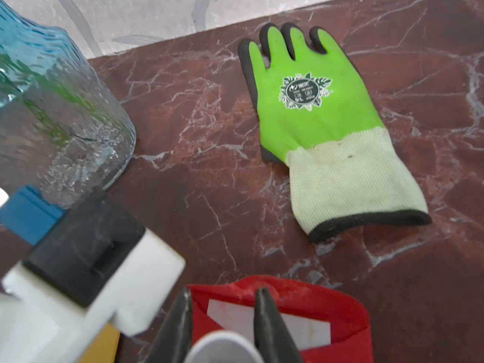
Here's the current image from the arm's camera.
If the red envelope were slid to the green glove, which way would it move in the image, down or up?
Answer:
up
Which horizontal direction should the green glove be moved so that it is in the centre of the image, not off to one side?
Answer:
left
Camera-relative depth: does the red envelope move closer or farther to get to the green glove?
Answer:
farther
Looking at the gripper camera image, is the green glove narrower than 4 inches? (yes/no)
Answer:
yes
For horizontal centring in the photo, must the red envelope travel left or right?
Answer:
left
